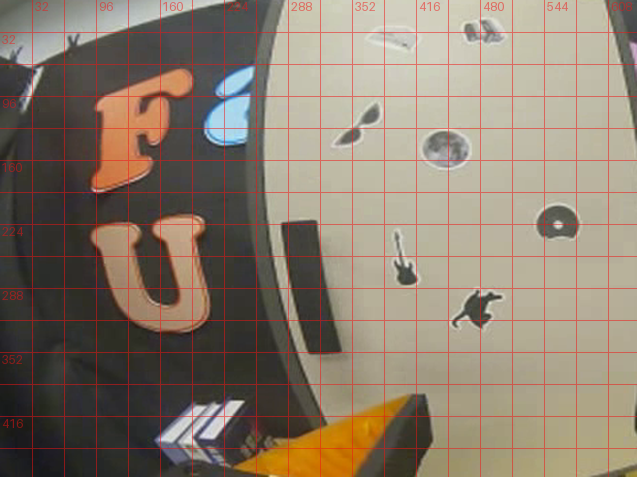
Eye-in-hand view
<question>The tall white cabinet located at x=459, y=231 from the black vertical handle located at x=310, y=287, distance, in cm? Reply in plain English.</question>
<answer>The direct distance between the tall white cabinet located at x=459, y=231 and the black vertical handle located at x=310, y=287 works out to 15.1 centimeters.</answer>
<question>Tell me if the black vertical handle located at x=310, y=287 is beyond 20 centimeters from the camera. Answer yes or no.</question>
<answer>yes</answer>
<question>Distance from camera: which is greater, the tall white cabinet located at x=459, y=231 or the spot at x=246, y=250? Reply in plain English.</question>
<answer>Of the pair the tall white cabinet located at x=459, y=231 and the spot at x=246, y=250, the one farther out is the spot at x=246, y=250.</answer>
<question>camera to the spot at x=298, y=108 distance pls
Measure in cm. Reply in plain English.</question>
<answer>Looking through the camera, the spot at x=298, y=108 is about 42.2 centimeters away.</answer>
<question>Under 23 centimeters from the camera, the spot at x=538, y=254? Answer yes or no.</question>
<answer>no</answer>
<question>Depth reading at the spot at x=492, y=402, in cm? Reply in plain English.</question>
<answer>Along the camera's viewing axis, the spot at x=492, y=402 is 40.2 centimeters out.</answer>
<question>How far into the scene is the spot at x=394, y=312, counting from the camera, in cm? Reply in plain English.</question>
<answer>Relative to the camera, the spot at x=394, y=312 sits at a depth of 41.2 centimeters.</answer>
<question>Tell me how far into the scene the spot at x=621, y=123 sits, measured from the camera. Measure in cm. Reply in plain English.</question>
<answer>From where the picture was taken, the spot at x=621, y=123 is about 36.2 centimeters away.</answer>
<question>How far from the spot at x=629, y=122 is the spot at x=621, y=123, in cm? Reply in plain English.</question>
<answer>Going straight from the spot at x=621, y=123 to the spot at x=629, y=122 covers 1.1 centimeters.</answer>
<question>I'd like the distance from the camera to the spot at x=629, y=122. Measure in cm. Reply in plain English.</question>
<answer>In camera coordinates, the spot at x=629, y=122 has a depth of 36.0 centimeters.</answer>
